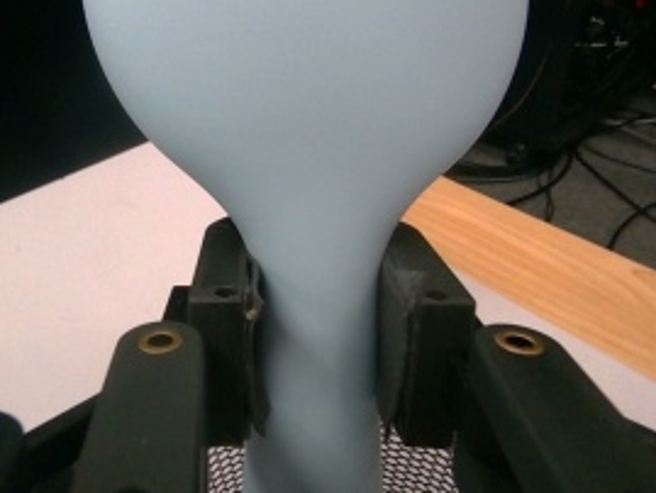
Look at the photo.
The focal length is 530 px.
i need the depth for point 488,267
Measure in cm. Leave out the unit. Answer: 33.1
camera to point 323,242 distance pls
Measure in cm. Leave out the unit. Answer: 8.2
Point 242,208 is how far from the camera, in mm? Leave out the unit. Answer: 84
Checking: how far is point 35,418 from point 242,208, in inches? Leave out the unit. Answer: 7.8
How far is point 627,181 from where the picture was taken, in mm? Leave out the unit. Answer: 1510
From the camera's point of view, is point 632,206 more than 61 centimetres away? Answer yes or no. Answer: Yes
